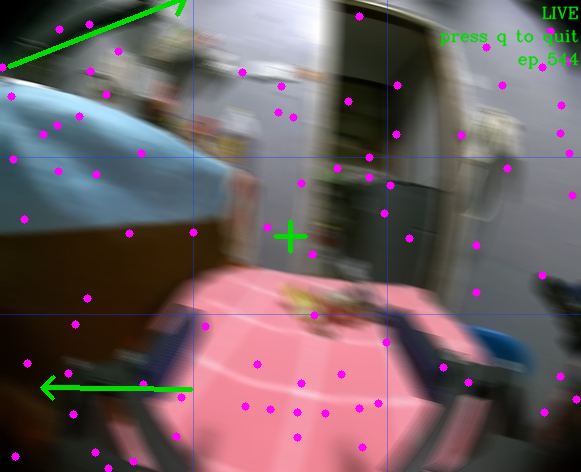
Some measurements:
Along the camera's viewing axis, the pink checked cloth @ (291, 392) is 0.181 m out.
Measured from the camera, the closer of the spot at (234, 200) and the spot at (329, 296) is the spot at (329, 296).
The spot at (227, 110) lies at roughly 0.768 m from the camera.
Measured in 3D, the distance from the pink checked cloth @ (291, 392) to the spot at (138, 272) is 0.210 m.
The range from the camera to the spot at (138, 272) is 0.210 m.
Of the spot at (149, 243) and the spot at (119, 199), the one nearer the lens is the spot at (119, 199).
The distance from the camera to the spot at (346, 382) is 0.196 m.
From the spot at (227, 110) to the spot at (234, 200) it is 0.494 m.
